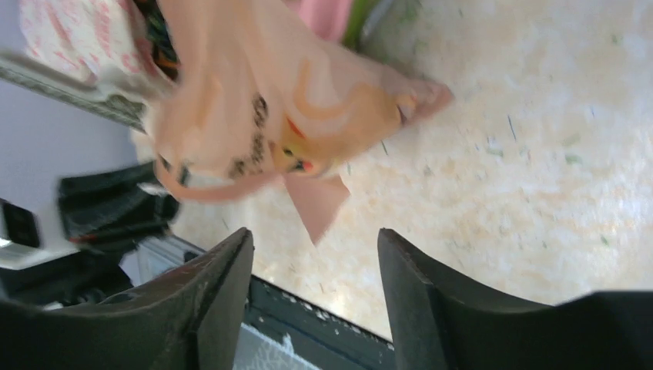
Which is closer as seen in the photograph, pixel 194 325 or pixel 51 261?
pixel 194 325

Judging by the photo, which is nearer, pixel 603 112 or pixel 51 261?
pixel 603 112

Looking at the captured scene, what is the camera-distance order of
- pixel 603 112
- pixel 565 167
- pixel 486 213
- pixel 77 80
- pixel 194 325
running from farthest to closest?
pixel 486 213, pixel 565 167, pixel 603 112, pixel 77 80, pixel 194 325

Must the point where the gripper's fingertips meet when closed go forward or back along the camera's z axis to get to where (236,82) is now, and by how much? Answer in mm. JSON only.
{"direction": "forward", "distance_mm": 92}

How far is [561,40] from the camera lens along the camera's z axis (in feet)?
0.996

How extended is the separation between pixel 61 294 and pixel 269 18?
35.8cm

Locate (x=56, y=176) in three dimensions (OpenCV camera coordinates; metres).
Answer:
(-0.555, -0.021, 0.676)

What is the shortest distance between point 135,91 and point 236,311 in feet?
0.661

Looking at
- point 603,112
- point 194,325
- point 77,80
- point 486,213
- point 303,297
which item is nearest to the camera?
point 194,325

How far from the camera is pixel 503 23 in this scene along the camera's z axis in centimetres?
32.4

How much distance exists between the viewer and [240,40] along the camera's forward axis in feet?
0.767

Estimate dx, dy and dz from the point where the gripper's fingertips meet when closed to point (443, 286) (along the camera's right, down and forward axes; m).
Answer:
(0.033, 0.004, -0.067)

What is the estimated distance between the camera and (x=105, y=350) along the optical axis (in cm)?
5.1

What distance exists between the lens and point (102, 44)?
0.479 metres

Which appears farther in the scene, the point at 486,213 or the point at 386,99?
the point at 486,213

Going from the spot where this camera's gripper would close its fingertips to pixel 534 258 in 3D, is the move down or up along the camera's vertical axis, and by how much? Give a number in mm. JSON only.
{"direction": "down", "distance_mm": 58}

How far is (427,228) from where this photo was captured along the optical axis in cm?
42.0

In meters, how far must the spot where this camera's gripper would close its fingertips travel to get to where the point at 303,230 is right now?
0.388

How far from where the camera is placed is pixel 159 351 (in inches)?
2.55

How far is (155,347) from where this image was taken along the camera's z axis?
0.063 meters

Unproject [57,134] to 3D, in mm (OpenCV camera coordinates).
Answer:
(-540, -106, 659)

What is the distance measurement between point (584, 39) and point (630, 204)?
0.157 metres

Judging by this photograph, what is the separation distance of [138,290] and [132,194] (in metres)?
0.287

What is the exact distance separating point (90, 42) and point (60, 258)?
1.079ft

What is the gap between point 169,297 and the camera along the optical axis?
73mm

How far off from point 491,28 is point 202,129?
0.296m

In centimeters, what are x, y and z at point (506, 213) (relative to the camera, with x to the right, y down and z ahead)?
(19.8, 2.9, 36.6)
